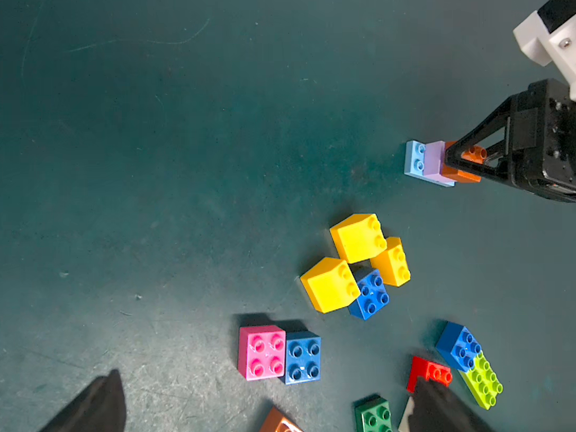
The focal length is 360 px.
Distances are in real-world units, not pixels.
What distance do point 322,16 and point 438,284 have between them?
27.2 cm

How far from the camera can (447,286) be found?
0.385 m

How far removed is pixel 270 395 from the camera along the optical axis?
0.288 meters

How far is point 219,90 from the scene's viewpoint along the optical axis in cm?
27.1

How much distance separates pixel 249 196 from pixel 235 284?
0.066 metres

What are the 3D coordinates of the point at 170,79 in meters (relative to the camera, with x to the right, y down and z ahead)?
(-0.087, -0.094, 0.254)

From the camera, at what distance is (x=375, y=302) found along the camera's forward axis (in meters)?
0.315

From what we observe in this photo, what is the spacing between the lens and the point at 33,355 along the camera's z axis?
21.3cm

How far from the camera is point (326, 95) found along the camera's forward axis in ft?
1.044

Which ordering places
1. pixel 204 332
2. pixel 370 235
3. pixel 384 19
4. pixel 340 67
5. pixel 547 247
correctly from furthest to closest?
1. pixel 547 247
2. pixel 384 19
3. pixel 340 67
4. pixel 370 235
5. pixel 204 332

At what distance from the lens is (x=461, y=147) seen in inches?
12.29

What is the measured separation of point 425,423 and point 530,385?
1.503ft

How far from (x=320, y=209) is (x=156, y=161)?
14.0 centimetres

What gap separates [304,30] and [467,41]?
0.218 m

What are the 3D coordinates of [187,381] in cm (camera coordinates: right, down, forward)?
(-7.3, 11.1, 25.7)

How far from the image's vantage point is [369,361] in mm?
335

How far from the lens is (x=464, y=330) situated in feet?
1.202

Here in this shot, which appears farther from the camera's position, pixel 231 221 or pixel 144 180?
pixel 231 221

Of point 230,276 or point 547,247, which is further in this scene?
point 547,247

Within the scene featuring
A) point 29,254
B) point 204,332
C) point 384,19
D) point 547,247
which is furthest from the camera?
point 547,247

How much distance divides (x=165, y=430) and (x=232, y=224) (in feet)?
0.470

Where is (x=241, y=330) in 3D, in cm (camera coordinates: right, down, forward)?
(-3.7, 8.1, 27.3)

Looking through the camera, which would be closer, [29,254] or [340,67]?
[29,254]
